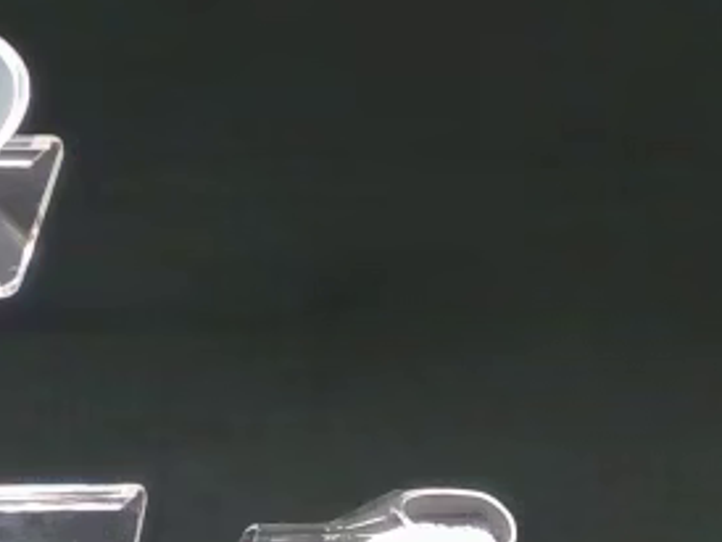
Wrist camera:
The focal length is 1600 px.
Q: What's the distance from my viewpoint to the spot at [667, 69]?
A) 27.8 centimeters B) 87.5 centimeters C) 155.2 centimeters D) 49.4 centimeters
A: B)
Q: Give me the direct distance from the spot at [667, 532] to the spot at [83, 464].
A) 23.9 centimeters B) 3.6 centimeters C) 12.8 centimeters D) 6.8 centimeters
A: A)
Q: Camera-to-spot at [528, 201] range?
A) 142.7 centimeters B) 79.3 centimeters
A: B)
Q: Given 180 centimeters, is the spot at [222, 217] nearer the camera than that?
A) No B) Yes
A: B)
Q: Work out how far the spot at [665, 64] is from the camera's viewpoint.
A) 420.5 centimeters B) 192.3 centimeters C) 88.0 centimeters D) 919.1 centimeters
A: C)
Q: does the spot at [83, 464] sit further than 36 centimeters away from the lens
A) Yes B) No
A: A)
